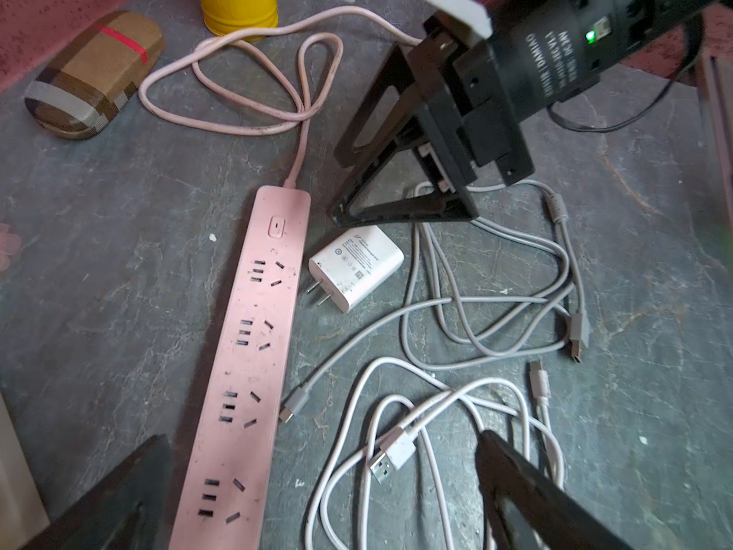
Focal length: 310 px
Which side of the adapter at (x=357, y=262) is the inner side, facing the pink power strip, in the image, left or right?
Left

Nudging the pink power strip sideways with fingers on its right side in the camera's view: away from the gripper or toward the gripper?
Away from the gripper

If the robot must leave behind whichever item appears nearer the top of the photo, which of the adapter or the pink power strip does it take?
The pink power strip

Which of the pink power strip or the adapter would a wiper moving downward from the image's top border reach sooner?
The adapter

